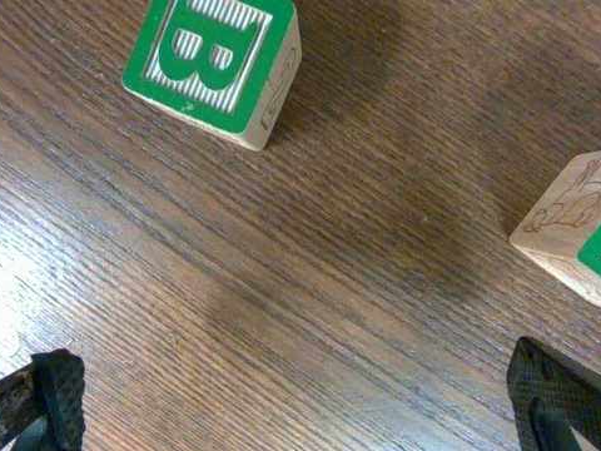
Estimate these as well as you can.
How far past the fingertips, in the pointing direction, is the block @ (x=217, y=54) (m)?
Around 0.02 meters
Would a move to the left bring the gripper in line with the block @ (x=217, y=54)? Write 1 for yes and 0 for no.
1
